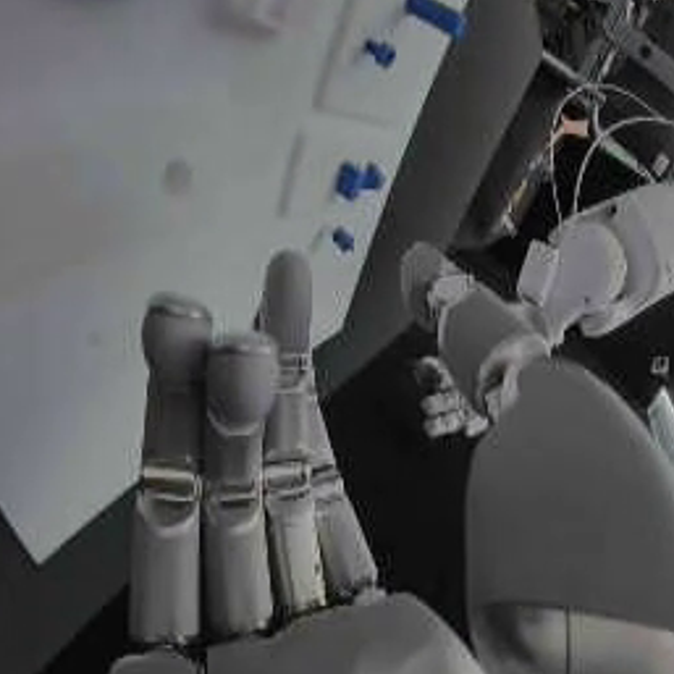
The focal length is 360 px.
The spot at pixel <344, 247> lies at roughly 31 centimeters from the camera.
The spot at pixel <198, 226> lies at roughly 20 centimeters from the camera.
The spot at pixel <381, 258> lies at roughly 48 centimeters from the camera.
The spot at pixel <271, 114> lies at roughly 20 centimeters from the camera.
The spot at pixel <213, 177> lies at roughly 19 centimeters from the camera.
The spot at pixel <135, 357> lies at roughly 20 centimeters from the camera.
